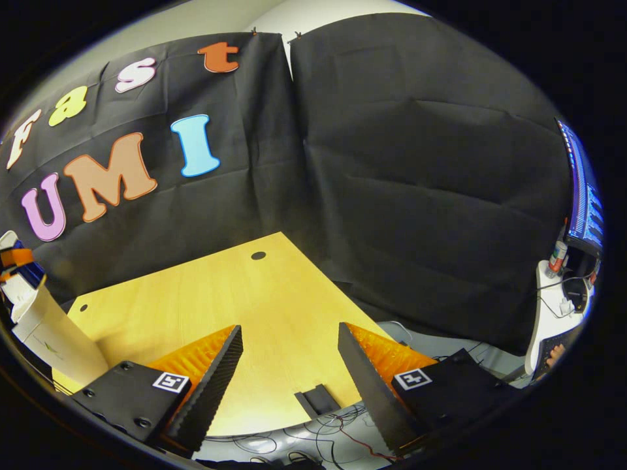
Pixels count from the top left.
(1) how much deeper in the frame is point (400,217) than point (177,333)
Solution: 36.4 cm.
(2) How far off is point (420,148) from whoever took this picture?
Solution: 60.3 cm.
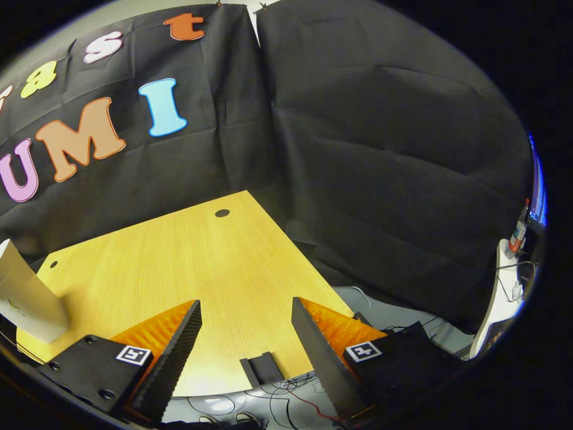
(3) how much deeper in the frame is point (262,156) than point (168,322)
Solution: 94.1 cm.
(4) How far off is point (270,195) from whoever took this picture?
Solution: 116.5 cm.
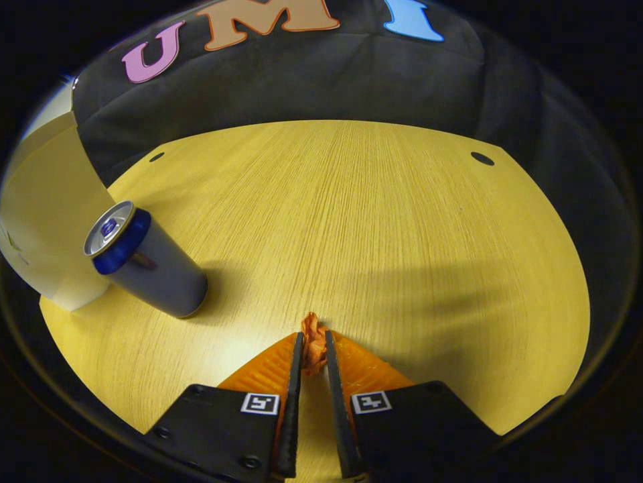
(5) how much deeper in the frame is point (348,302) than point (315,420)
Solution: 7.4 cm.
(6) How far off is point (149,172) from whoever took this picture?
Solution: 40.6 cm.
